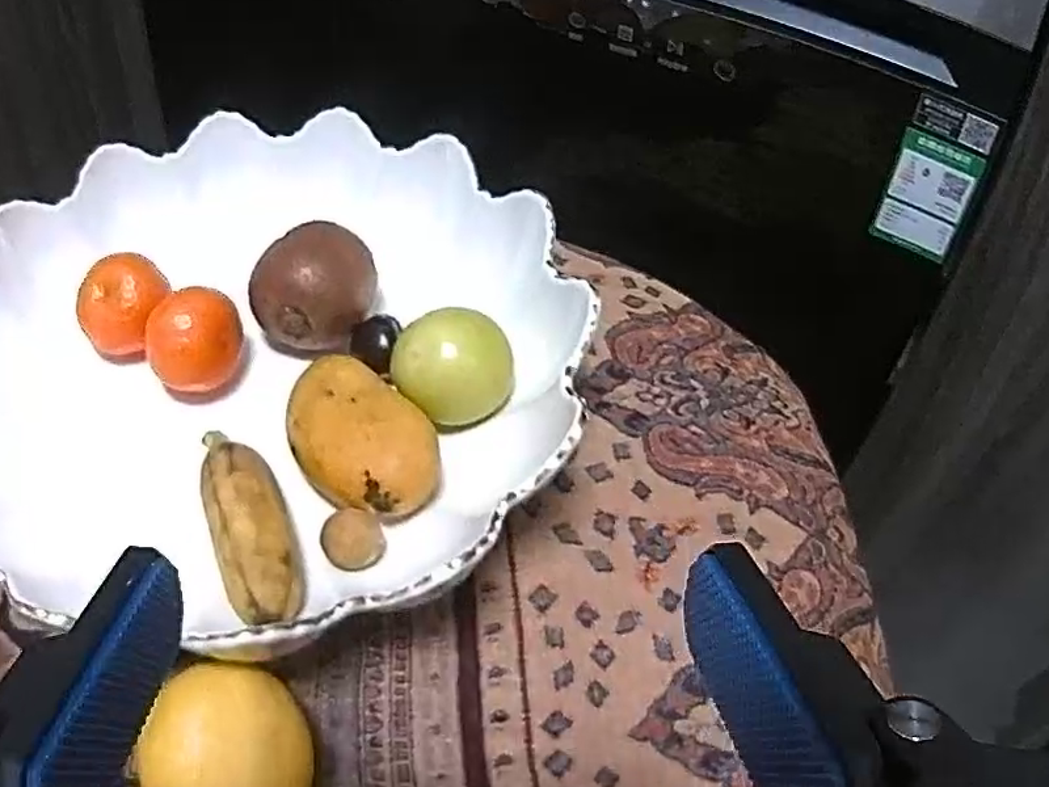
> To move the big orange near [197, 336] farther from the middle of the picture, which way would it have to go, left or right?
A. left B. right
A. left
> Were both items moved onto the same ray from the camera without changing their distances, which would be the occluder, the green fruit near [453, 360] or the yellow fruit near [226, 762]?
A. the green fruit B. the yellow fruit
B. the yellow fruit
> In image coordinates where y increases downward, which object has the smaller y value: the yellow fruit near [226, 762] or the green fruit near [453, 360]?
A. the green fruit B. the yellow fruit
A. the green fruit
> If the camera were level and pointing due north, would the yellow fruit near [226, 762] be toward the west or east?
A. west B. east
A. west
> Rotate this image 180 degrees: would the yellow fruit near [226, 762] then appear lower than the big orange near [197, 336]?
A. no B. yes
A. no
